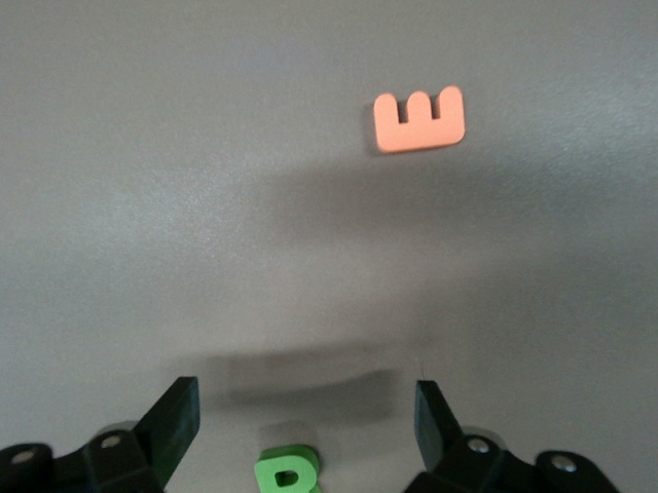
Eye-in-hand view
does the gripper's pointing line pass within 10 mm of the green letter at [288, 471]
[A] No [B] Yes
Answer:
A
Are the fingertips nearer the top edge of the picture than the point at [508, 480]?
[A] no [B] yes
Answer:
B
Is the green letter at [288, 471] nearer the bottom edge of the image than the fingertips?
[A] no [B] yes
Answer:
B
